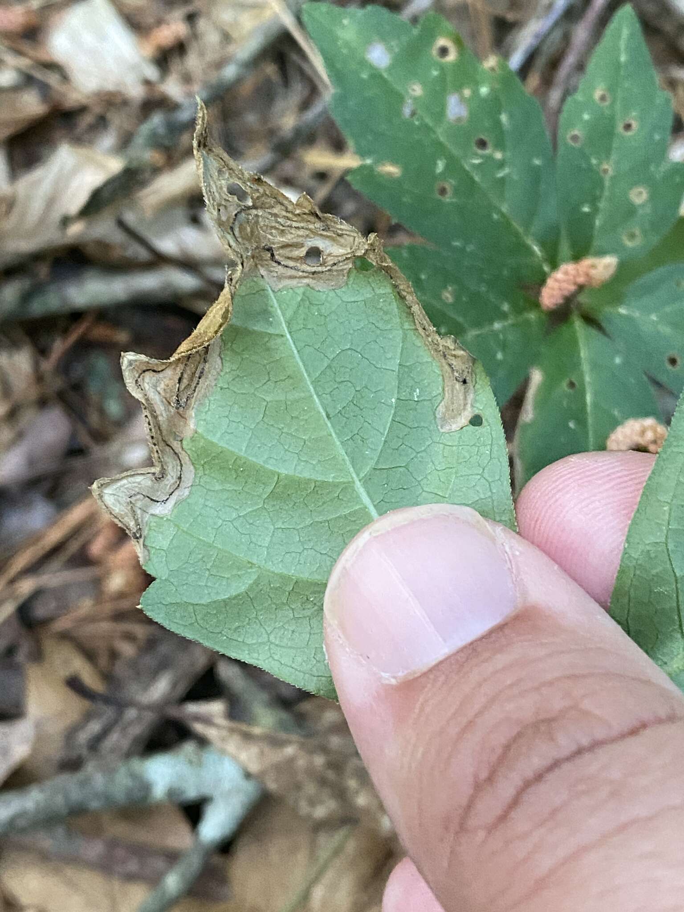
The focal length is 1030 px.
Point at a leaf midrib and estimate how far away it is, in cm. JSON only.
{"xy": [322, 409], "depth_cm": 9.4}
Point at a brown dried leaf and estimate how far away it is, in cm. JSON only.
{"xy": [299, 768], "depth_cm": 14.4}
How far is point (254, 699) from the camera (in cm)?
15.1
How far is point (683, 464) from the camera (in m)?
0.090
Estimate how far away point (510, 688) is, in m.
0.086
